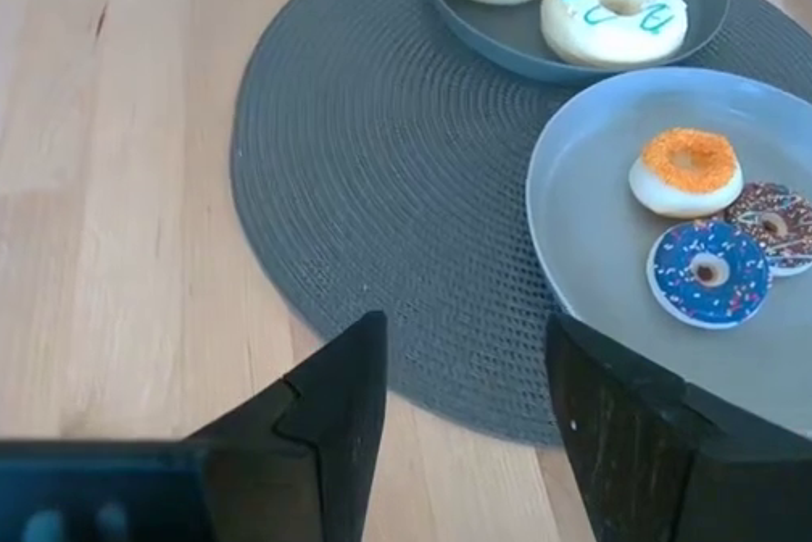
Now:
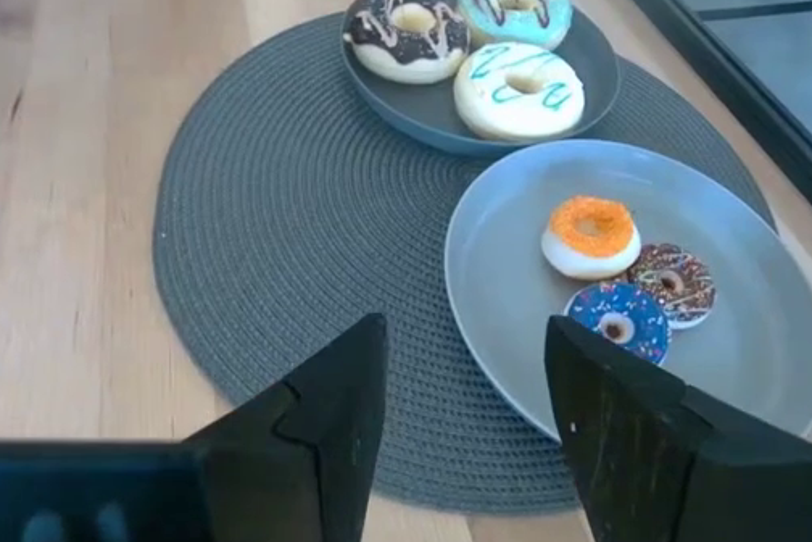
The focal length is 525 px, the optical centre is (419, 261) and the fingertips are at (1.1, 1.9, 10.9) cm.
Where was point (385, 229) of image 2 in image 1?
[463, 155]
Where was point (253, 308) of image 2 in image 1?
[327, 230]
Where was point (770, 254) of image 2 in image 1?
out of view
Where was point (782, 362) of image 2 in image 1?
out of view
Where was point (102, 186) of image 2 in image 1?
[181, 103]
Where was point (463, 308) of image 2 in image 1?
[543, 243]
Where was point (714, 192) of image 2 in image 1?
out of view
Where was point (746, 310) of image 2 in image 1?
out of view
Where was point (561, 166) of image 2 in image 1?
[657, 96]
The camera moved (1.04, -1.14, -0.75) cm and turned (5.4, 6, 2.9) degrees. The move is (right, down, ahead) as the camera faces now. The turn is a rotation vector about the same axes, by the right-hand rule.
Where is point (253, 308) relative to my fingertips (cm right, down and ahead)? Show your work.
Same point in image 1: (327, 230)
Lens distortion: small
With the camera's turn undone = (327, 230) rotated by (-5.4, -6, -2.9) degrees = (269, 286)
Shift in y = 286 - 308 = -22 px
Pixels from centre = 286 - 261 = 25 px
Depth = (focal length * move down - pixels from centre * move ahead) / shift = (525 * (-1.14) - 25 * (-0.75)) / (-22) = (-598.5 - (-18.75)) / (-22) = -579.75 / (-22) = 26.4 cm
Right of the camera = (x - centre x) * depth / focal length = (253 - 419) * 26.4 / 525 = -8.3 cm
Down from the camera = (y - centre y) * depth / focal length = (308 - 261) * 26.4 / 525 = 2.4 cm
Offset = (right, down, depth) - fingertips = (-8.3, 2.4, 26.4) - (1.1, 1.9, 10.9) = (-9.4, 0.5, 15.5) cm
Would closing now pinch that exact spot? no
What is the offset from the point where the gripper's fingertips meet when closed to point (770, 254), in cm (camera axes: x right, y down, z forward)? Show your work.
Same point in image 1: out of view, so can't triangulate
Depth by eye ≈ 28.4 cm
Right of the camera ≈ 19.2 cm
Down from the camera ≈ -0.4 cm
Offset = (right, down, depth) - fingertips = (19.2, -0.4, 28.4) - (1.1, 1.9, 10.9) = (18.1, -2.3, 17.5) cm
Would closing now pinch that exact spot? no
